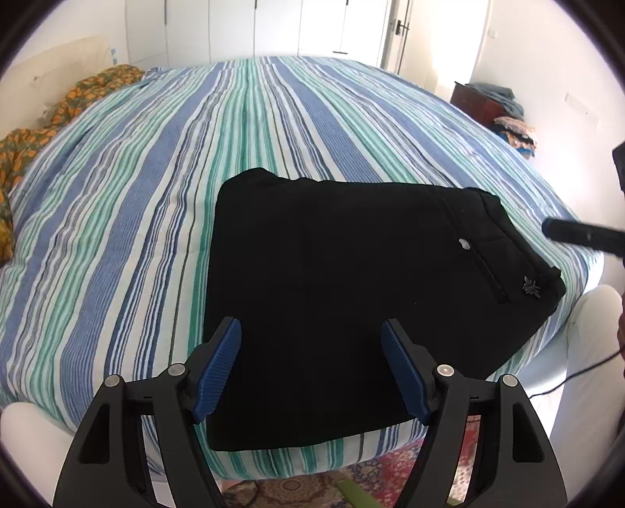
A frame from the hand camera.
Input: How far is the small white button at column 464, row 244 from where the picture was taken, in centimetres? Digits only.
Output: 17.6
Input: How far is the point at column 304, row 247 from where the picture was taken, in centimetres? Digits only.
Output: 16.8
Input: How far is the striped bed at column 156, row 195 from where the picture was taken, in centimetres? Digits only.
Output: 27.0
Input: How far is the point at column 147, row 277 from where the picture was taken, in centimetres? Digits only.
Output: 18.5
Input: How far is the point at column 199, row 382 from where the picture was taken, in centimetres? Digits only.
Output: 6.6
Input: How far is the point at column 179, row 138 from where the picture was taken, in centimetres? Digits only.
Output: 36.5
